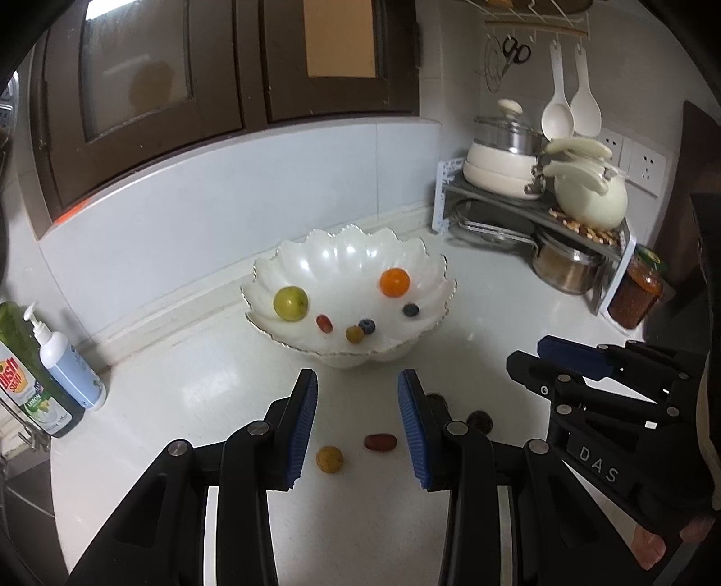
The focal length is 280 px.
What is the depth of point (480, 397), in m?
0.287
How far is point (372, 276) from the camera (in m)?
0.455
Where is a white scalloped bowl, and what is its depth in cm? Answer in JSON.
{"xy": [339, 269], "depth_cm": 46.6}
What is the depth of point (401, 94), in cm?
47.1
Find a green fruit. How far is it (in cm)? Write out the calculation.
Pixel: (291, 299)
Opposite edges: (273, 303), (308, 303)
Apparent span = 308 - 273 = 35 px
True span ~ 4.8 cm
Distance = focal length * true span / apparent span = 280 * 4.8 / 35 = 38.4 cm
